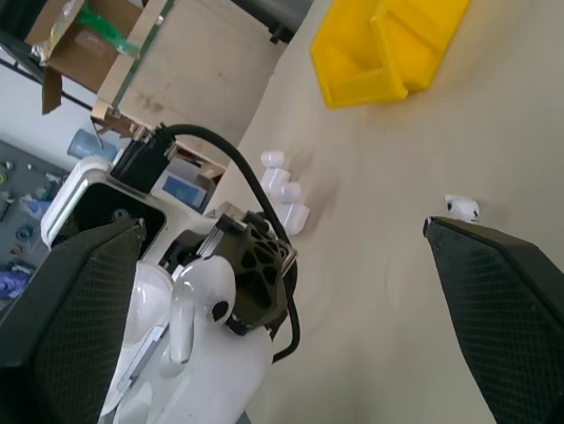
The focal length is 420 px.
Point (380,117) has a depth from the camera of 17.2 inches.
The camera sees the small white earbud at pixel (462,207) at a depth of 10.1 inches.
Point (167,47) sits 39.4 inches from the camera.
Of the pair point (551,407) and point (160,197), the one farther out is point (160,197).
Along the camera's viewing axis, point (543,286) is 2.6 inches out.
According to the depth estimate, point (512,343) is 2.8 inches from the camera.
